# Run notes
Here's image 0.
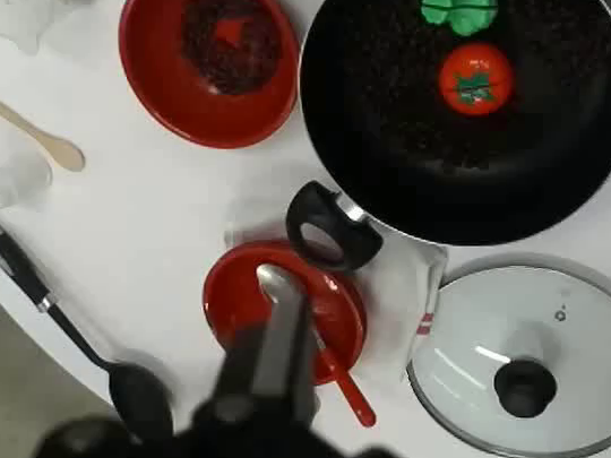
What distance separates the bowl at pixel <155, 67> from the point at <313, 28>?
About 18.5 centimetres.
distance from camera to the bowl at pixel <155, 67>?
About 74.0 centimetres.
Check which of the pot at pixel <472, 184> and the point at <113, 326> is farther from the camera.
The point at <113, 326>.
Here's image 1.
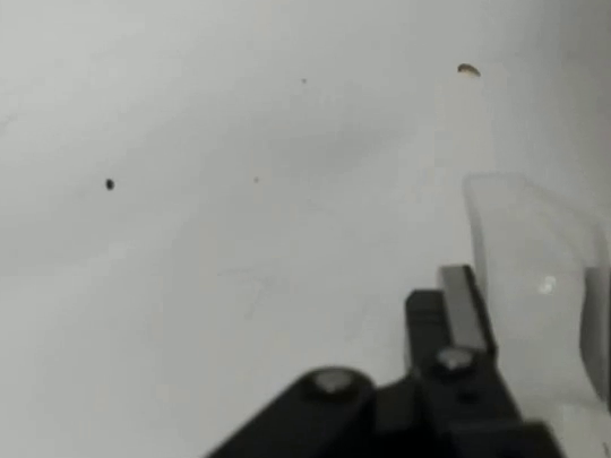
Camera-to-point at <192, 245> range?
About 25.2 centimetres.
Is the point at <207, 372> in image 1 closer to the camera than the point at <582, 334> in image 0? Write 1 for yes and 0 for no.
1
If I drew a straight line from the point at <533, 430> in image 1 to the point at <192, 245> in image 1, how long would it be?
About 16.3 centimetres.
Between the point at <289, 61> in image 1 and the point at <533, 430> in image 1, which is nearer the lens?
The point at <533, 430> in image 1.
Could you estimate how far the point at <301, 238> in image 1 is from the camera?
About 25.1 centimetres.
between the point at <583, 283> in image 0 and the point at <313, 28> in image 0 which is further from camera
The point at <583, 283> in image 0.
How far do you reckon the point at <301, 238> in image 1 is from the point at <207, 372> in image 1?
About 4.9 centimetres.
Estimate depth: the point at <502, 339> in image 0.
About 76.9 centimetres.
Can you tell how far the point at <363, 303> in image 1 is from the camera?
About 24.9 centimetres.
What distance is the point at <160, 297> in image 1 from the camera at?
About 25.1 centimetres.
